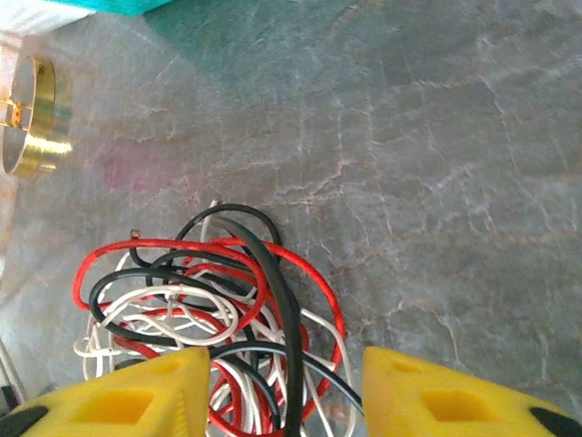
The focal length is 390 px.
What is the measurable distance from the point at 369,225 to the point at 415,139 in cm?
3.5

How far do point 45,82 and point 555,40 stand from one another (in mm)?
506

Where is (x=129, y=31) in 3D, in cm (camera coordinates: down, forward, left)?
(-15.5, 32.0, 13.4)

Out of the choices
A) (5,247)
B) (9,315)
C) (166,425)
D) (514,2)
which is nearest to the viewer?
(166,425)

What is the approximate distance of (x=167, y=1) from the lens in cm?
26.7

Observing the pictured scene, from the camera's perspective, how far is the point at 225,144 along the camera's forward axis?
213 millimetres

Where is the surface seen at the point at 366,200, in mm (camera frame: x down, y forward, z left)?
(-7, 150, -29)

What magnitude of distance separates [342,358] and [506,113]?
0.332 feet

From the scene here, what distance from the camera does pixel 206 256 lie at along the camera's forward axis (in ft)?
0.540

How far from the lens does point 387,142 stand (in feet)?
0.480

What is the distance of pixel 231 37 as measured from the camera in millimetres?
221

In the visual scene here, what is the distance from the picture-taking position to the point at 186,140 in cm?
24.2

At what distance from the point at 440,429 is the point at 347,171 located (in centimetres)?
11.1

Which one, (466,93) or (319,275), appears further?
(319,275)

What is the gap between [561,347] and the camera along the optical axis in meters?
0.104

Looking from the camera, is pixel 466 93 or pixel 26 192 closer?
pixel 466 93

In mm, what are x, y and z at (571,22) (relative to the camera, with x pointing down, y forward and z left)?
(-55, 110, -79)

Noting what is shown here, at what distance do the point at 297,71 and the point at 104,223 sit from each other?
8.50 inches

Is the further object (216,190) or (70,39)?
(70,39)

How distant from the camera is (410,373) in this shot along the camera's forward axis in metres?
0.076

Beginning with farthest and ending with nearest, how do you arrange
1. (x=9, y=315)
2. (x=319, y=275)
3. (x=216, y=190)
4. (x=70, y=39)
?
(x=9, y=315)
(x=70, y=39)
(x=216, y=190)
(x=319, y=275)

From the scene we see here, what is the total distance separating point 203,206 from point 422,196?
12.8cm

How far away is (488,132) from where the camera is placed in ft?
0.401
